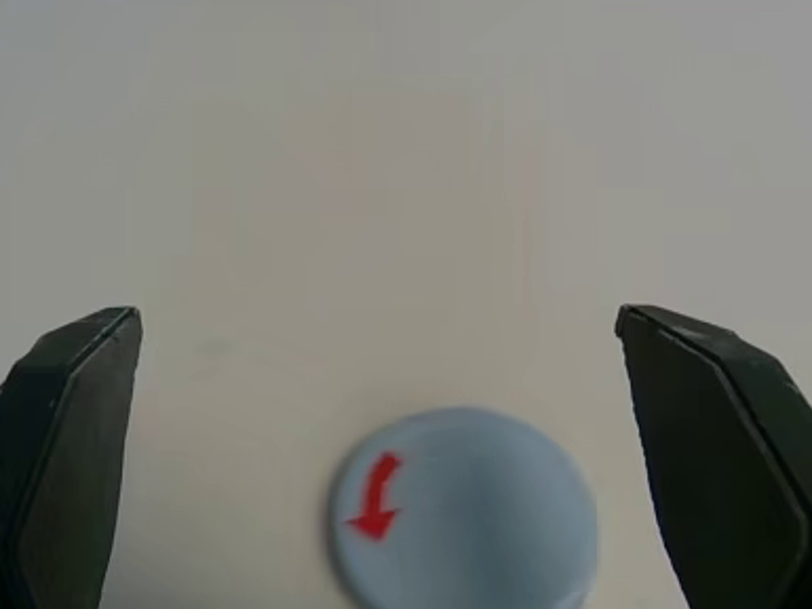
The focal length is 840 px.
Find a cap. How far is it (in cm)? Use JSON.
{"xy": [465, 527], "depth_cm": 15.1}
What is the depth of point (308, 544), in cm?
15.3
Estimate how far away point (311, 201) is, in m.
0.220
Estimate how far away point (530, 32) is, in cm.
26.4
